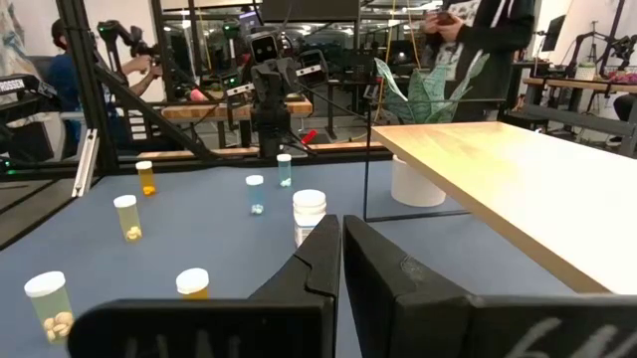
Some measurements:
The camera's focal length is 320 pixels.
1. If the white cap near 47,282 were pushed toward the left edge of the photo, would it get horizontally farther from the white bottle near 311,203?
yes
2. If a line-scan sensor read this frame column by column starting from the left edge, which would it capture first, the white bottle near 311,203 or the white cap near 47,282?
the white cap
